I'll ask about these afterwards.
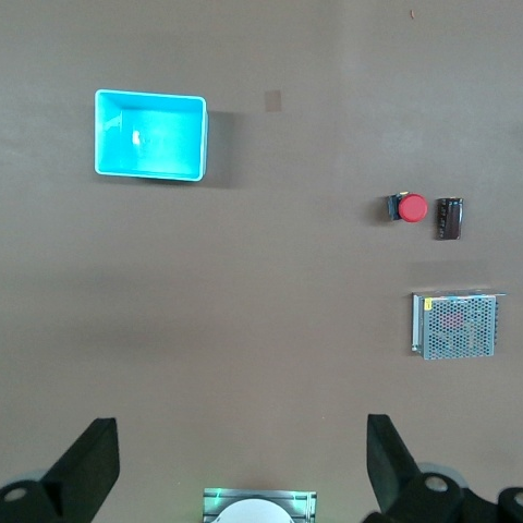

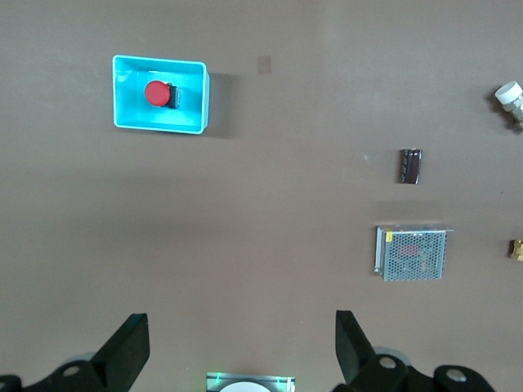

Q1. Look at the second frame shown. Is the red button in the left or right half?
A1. left

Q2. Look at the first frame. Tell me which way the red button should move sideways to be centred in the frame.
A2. left

